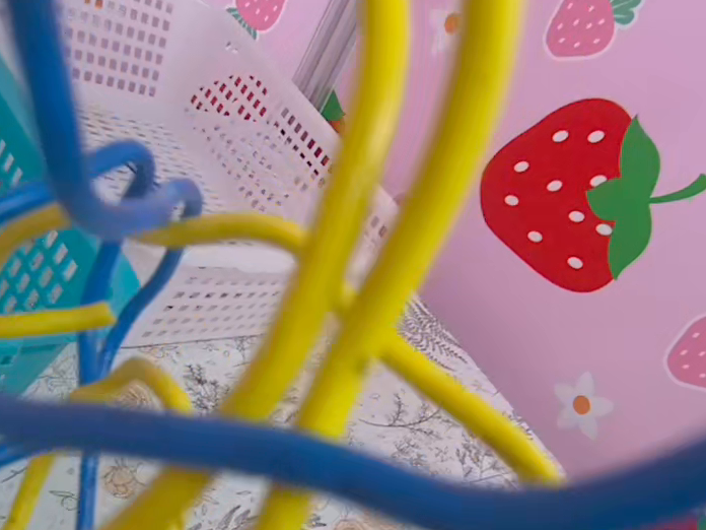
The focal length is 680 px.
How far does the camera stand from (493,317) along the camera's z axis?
734 mm

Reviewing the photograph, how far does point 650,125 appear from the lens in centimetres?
62.8

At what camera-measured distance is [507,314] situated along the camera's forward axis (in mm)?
722

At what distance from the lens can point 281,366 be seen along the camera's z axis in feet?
0.268

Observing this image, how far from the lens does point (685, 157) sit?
1.993 feet

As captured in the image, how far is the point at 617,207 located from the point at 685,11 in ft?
0.530

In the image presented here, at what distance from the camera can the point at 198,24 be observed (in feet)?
2.217

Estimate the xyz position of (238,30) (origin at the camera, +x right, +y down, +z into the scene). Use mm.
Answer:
(-101, -190, 666)

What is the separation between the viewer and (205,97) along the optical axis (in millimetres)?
676

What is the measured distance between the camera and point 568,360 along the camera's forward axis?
26.64 inches

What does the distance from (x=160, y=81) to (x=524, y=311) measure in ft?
1.350

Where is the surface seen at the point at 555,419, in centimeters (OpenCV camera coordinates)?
(21.2, 15.4, 68.4)

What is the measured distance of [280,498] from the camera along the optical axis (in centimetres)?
7.5

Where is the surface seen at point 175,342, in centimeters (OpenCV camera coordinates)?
(-11.6, 5.2, 46.0)
